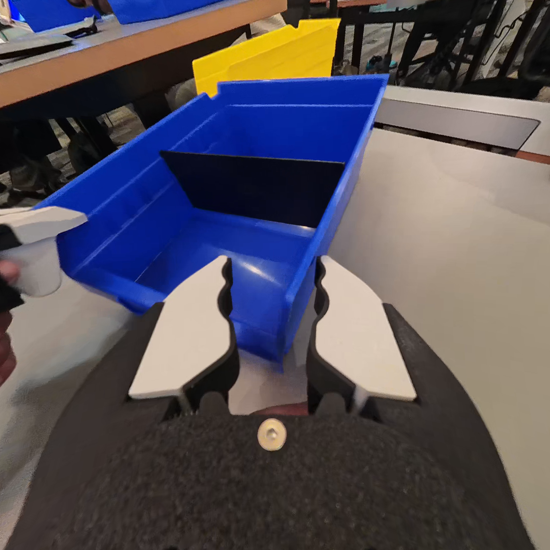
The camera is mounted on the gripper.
How far into the scene is the surface at (282, 41), counting from the camera? Answer in cm. Leave out the unit. Answer: 49.0
For this image, determine the depth of the surface at (286, 182). Answer in cm. Leave out the unit. Answer: 21.5
Along the optical axis, what's the offset from the surface at (537, 367) to the surface at (103, 311)? Answer in cm. Leave out the unit. Answer: 8.0
